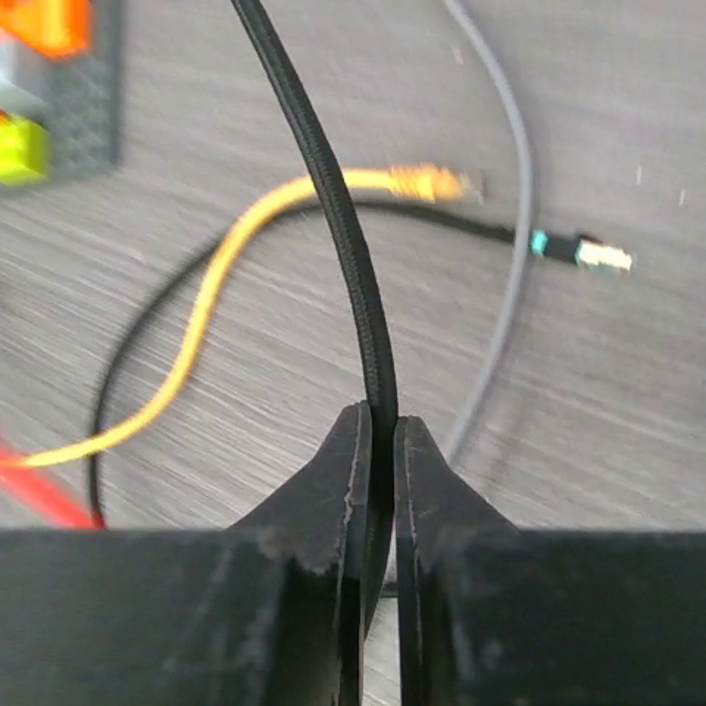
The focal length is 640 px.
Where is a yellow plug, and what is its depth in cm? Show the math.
Position in the image: (427, 183)
Endpoints: (391, 183), (474, 183)
Apparent span = 474 − 391 = 83 px
Physical span ≈ 3.9 cm
Depth = focal length × physical span ÷ apparent span = 640 × 3.9 ÷ 83 = 30.1 cm
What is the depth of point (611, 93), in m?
0.287
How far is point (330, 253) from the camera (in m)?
0.327
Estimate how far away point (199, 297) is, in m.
0.353
